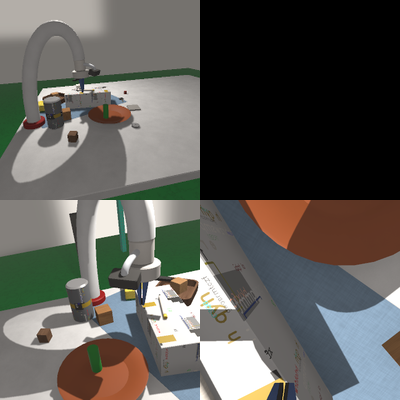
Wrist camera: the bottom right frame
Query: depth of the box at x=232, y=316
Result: around 106 millimetres
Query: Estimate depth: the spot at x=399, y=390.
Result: around 212 millimetres
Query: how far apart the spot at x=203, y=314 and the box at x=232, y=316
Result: around 15 millimetres
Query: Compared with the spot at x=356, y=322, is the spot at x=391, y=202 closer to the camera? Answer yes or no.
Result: yes
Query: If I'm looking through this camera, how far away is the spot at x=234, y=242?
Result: around 161 millimetres
